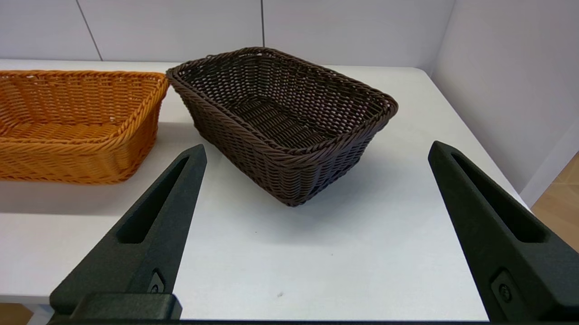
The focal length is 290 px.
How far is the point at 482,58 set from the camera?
0.511 m

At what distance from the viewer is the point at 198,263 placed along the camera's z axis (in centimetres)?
29.2

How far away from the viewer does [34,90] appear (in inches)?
18.48

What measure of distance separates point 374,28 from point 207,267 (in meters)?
0.605

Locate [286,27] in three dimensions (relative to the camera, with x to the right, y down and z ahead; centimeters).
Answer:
(-1.0, -31.2, 66.1)

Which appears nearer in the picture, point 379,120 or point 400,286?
point 400,286

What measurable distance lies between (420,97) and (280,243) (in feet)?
1.421

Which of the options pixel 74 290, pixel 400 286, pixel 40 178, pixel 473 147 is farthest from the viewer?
pixel 473 147

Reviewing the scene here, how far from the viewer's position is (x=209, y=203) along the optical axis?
0.355 metres

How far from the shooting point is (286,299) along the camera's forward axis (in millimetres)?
263

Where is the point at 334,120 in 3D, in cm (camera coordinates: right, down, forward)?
(6.5, -6.6, 43.4)

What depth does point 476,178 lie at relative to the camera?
0.096 metres

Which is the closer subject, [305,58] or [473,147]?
[473,147]

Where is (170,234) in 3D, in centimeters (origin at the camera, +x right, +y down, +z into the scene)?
(-3.6, 2.1, 8.7)

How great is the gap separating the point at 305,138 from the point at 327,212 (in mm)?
143

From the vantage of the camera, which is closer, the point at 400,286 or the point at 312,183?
the point at 400,286

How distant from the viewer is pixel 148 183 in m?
0.383

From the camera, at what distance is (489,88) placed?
493 millimetres

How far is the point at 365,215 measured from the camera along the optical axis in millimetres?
339

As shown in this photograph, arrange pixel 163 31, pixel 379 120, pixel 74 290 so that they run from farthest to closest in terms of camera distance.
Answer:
pixel 163 31 → pixel 379 120 → pixel 74 290

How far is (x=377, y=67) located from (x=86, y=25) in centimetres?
69.5

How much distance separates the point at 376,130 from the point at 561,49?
265 mm

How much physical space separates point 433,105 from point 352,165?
0.888 feet
